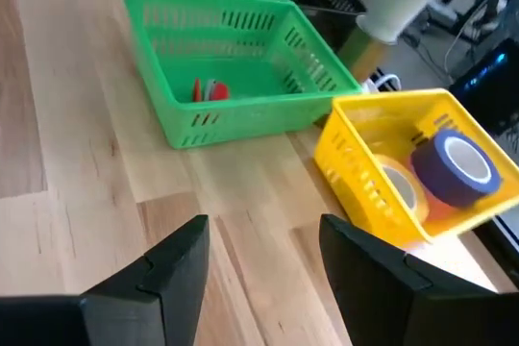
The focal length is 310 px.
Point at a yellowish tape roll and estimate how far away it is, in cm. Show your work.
Location: (405, 182)
Edge pixels: (389, 157), (427, 214)
Size in the image = √((427 - 389)² + (214 - 157)²) = 69 px
Real size ≈ 5.1 cm
Distance from the camera = focal length × real size / size in the image = 310 × 5.1 / 69 = 22.9 cm
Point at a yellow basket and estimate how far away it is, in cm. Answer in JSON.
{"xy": [380, 123], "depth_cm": 27.1}
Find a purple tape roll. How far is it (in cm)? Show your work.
Location: (455, 167)
Edge pixels: (431, 139), (478, 199)
Size in the image = √((478 - 431)² + (199 - 139)²) = 76 px
Real size ≈ 5.5 cm
Distance from the camera = focal length × real size / size in the image = 310 × 5.5 / 76 = 22.4 cm
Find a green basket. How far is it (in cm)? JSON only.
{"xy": [247, 43], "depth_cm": 28.2}
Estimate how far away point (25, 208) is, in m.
0.165
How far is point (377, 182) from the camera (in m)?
0.197
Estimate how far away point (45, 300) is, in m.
0.036
